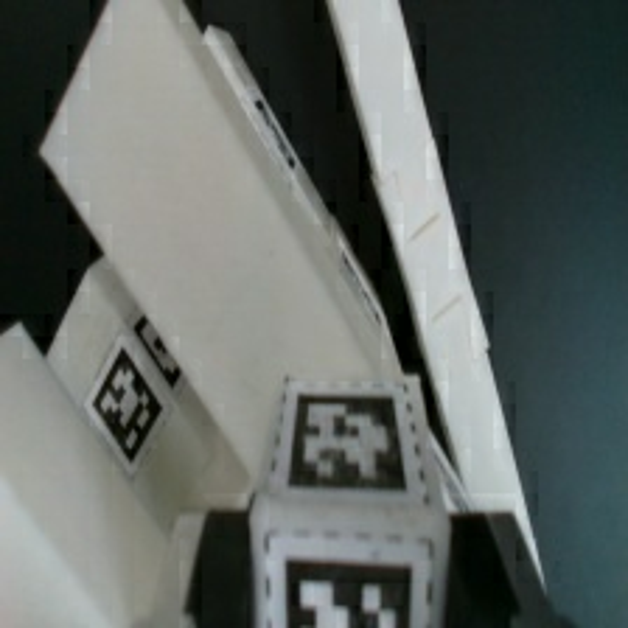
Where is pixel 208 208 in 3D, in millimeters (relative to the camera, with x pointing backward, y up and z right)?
(-95, 12, -23)

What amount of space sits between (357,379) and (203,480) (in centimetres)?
10.5

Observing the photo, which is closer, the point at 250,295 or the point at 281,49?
the point at 250,295

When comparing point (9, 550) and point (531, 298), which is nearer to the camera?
point (9, 550)

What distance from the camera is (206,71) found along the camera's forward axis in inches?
3.78

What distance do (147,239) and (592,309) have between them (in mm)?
188

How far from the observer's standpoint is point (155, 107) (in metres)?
0.092

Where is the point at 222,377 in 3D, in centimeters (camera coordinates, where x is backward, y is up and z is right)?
(-10.0, -0.9, -2.2)

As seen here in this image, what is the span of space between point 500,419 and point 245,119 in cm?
12.1

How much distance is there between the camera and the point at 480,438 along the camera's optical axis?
173mm

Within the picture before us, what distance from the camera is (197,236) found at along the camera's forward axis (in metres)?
0.096

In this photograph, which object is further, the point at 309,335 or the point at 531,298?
the point at 531,298

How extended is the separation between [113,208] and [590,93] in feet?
0.603

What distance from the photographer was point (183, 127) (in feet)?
0.303

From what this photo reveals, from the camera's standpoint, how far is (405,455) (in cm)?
7.4

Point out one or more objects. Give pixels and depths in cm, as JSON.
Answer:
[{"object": "white strip", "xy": [421, 197], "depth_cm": 16.0}, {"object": "leg", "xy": [343, 449], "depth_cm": 7.5}, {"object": "seat plate", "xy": [183, 169], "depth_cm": 9.4}]

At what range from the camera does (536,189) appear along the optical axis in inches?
7.45

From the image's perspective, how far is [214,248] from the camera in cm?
9.6
